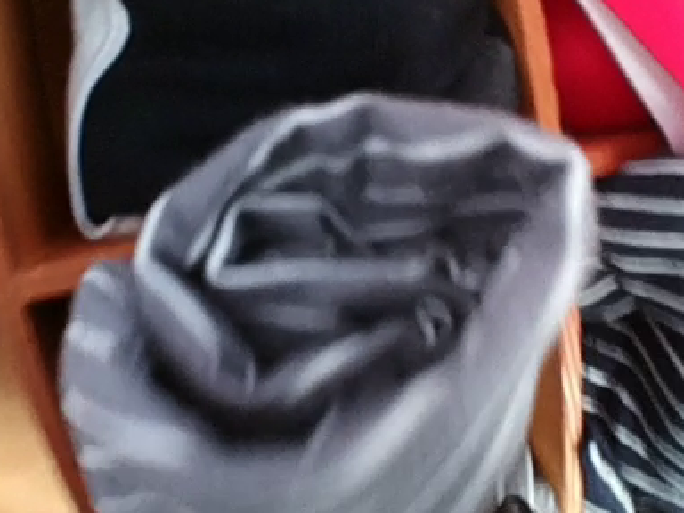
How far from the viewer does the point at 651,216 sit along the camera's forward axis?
9.8 centimetres

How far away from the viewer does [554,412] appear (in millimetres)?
102

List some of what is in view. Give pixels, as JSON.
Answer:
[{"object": "grey striped roll", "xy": [333, 346]}]

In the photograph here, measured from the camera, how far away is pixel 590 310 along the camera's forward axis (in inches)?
4.29

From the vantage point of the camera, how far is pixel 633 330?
108mm

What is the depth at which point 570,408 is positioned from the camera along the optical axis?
0.101 m

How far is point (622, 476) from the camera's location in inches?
4.33

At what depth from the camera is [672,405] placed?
0.334 feet
